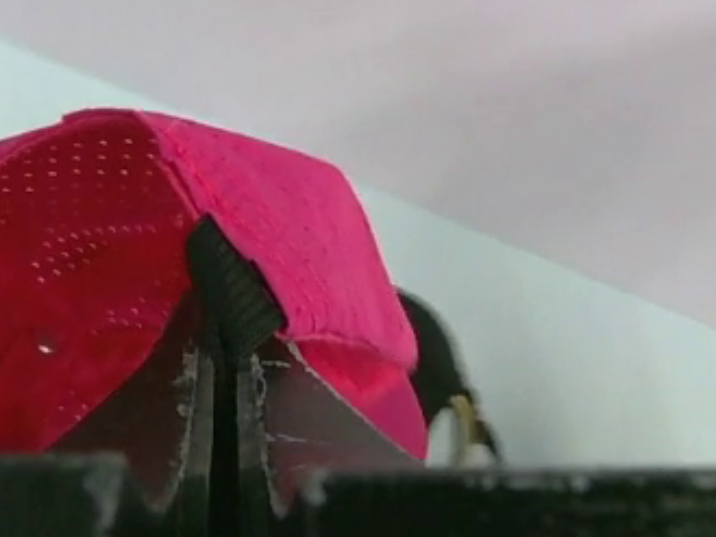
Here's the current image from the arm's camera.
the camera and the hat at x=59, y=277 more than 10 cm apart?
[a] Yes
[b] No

[a]

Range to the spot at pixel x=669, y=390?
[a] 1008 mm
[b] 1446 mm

[a]

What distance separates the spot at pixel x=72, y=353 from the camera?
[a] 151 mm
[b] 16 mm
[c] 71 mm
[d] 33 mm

[a]

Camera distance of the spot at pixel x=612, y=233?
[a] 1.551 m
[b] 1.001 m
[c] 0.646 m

[b]

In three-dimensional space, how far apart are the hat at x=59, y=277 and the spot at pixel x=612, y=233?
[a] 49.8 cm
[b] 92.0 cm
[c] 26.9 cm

[b]

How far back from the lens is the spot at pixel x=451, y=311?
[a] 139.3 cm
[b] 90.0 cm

[b]

